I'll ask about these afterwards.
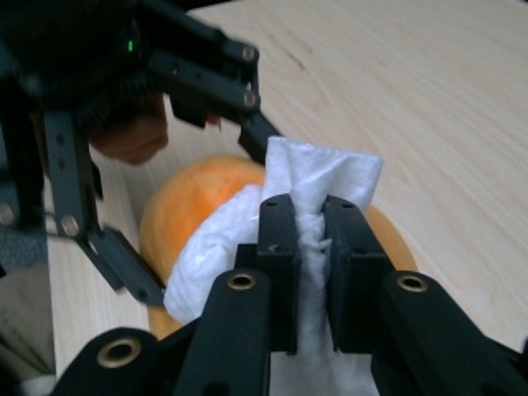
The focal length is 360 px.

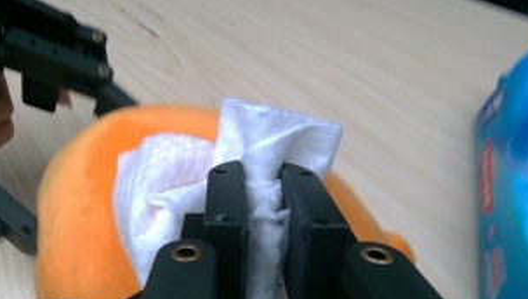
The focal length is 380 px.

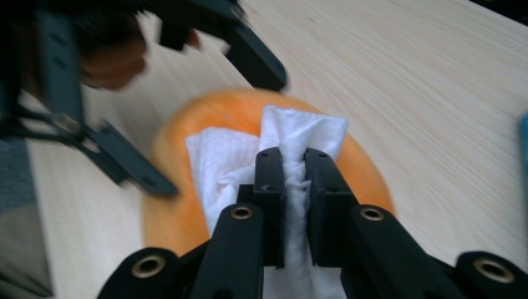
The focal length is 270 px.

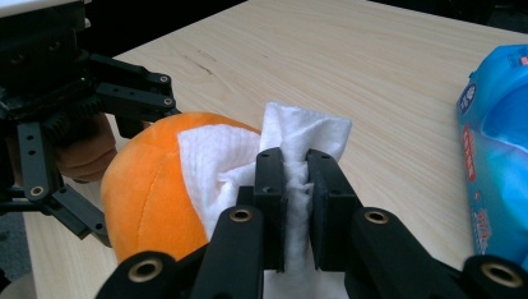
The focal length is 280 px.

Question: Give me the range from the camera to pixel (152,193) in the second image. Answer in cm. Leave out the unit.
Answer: 10.3

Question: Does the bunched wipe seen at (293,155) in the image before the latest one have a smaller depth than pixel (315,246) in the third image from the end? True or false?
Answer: false

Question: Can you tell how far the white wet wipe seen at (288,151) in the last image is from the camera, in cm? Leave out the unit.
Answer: 10.7

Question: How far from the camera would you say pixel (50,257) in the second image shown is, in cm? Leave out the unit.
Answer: 11.0

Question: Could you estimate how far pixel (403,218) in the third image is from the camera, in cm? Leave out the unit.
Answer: 19.9

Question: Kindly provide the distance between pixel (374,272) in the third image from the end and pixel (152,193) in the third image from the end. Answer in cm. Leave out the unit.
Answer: 6.4

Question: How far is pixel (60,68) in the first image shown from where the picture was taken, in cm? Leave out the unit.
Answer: 14.1

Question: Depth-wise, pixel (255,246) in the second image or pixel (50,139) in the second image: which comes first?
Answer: pixel (255,246) in the second image

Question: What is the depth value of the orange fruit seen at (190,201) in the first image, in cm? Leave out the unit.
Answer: 11.2

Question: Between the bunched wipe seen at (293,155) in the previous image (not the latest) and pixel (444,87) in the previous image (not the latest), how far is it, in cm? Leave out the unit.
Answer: 27.0

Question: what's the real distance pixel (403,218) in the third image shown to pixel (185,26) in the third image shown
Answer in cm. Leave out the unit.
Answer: 19.4

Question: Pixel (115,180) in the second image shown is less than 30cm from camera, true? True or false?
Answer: true

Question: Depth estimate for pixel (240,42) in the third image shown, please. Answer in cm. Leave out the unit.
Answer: 14.7

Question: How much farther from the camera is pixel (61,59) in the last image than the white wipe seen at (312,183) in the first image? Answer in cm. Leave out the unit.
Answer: 5.6

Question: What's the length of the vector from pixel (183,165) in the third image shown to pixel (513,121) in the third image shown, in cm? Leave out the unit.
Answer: 31.8

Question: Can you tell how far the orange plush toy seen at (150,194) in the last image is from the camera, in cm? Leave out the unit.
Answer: 9.6

